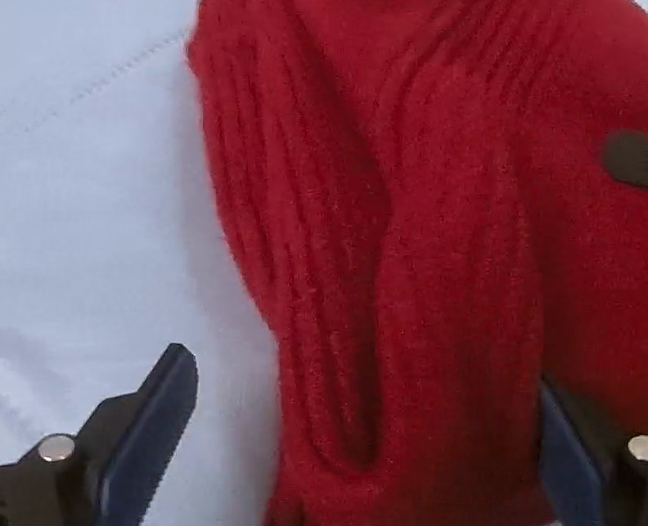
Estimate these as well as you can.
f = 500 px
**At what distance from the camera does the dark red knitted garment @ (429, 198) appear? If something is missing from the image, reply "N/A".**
Around 12.3 centimeters.

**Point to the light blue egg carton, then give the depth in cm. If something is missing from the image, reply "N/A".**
N/A

